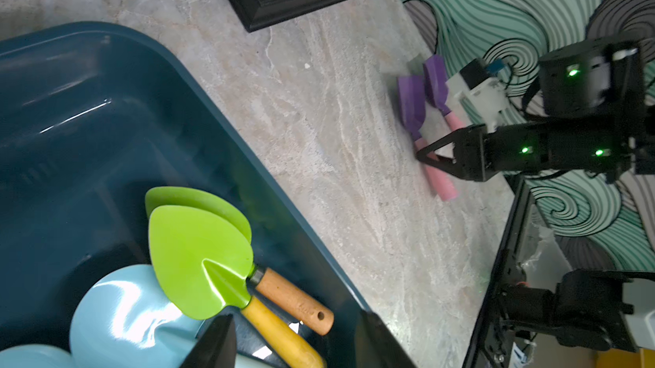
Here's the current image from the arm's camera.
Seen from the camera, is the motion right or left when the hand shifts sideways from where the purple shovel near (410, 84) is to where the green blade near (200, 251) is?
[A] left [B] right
A
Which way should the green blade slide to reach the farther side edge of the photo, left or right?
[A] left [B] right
B
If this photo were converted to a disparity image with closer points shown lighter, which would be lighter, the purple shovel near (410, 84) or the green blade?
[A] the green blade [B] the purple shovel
A
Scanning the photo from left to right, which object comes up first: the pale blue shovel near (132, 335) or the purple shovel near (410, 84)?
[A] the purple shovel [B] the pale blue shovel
B
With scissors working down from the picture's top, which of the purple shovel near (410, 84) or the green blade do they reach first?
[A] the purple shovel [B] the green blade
A
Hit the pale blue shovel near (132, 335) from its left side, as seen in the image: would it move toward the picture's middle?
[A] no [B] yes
B
